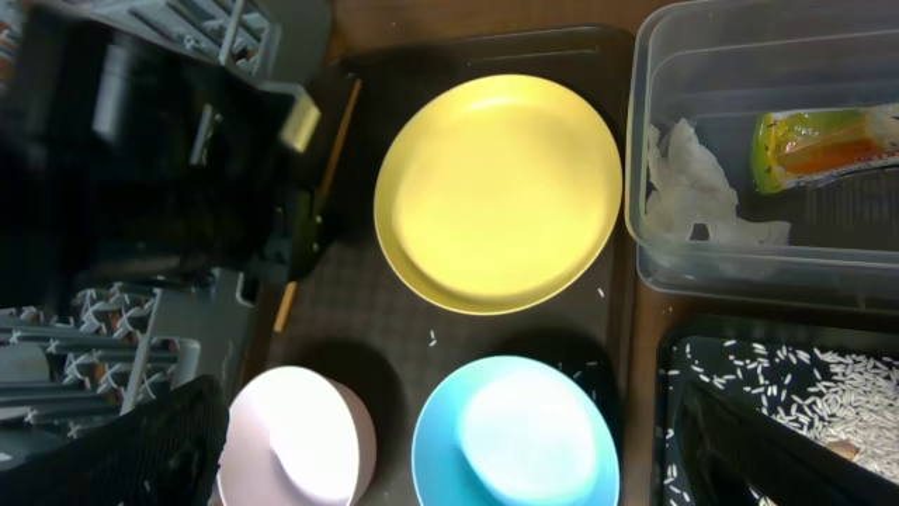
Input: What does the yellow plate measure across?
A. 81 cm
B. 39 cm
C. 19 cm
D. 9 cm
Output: C. 19 cm
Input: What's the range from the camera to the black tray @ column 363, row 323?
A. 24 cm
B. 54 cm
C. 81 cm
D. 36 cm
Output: D. 36 cm
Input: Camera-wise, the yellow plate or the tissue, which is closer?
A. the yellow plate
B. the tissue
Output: B. the tissue
